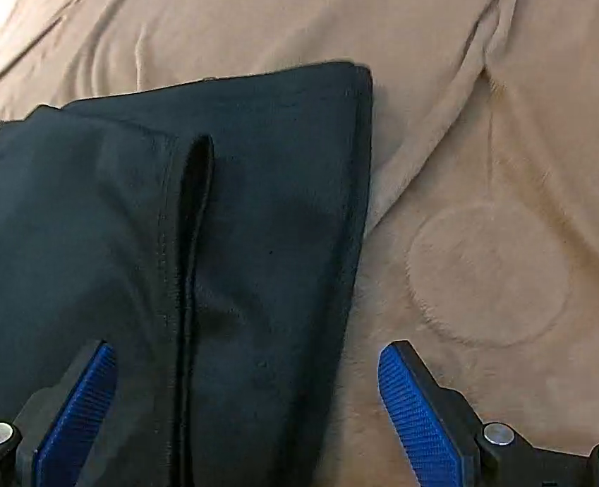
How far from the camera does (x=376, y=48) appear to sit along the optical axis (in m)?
0.173

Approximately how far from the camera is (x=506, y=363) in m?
0.116

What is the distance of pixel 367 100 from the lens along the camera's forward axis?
15.7 centimetres

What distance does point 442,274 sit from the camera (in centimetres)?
13.2

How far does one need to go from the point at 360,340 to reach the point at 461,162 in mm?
69

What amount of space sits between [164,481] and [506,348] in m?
0.112

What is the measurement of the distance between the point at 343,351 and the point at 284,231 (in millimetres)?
44

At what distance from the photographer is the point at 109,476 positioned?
12.7 centimetres

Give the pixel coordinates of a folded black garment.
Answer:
(111, 217)

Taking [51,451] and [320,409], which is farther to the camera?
[320,409]

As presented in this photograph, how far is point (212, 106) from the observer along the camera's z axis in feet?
0.575

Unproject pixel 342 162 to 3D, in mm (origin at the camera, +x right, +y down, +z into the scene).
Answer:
(15, -27, 149)

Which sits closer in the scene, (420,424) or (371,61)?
(420,424)

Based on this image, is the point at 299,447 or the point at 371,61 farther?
the point at 371,61

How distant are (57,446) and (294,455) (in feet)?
0.241

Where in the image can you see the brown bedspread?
[569,75]

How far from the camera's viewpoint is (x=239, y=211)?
0.505 ft

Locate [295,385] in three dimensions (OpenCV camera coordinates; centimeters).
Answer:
(-0.1, 4.2, 12.6)

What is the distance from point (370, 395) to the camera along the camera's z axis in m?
0.126
